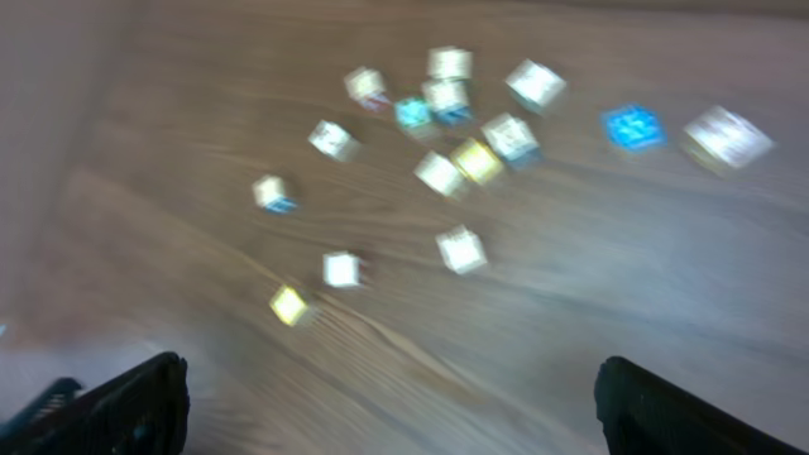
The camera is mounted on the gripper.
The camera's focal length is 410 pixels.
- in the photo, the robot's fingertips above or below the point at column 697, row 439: above
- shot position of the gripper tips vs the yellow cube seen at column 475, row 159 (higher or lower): lower
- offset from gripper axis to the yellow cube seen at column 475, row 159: right: 7cm, down: 3cm
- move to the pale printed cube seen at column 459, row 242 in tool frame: right: 5cm, down: 10cm, forward: 26cm
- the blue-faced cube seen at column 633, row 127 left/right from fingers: right: 19cm
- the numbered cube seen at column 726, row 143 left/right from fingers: right: 25cm
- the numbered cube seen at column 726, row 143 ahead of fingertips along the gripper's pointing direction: 24cm
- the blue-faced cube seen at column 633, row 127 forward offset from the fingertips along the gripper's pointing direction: 26cm
